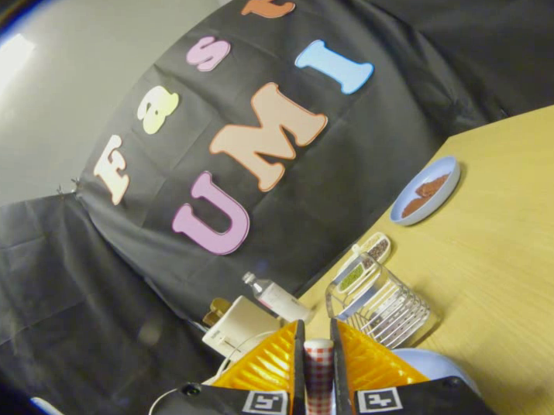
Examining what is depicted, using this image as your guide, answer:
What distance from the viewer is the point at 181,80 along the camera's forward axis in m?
0.95

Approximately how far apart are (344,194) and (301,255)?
30.5 centimetres

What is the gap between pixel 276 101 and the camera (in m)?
0.87

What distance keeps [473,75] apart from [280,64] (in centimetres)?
71.8

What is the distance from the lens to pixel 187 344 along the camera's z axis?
88.1 centimetres

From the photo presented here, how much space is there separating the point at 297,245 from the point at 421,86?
80.1 centimetres

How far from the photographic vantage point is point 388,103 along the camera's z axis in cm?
72.3

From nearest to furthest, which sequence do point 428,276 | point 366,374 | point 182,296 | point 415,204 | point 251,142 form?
point 366,374 → point 428,276 → point 415,204 → point 251,142 → point 182,296

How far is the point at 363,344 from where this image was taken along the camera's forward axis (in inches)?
3.74

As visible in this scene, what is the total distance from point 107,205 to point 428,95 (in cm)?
149.1

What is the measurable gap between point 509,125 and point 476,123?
12.97 inches

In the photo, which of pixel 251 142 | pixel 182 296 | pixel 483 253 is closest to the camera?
pixel 483 253

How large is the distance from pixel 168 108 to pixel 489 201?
1177 millimetres

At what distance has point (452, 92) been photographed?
0.62 meters

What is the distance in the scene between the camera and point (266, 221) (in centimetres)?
94.6

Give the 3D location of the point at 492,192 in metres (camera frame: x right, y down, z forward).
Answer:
(0.302, -0.031, 0.265)

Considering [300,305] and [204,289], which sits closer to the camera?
[300,305]

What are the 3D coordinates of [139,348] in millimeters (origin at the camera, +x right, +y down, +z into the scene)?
(-574, 603, 740)

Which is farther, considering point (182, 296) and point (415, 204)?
point (182, 296)

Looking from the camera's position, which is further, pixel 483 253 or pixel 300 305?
pixel 300 305

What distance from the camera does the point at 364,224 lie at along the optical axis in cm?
85.5

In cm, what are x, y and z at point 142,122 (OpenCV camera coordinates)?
(-65.0, -46.1, 102.2)

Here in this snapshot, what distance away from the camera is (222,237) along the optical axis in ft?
3.29
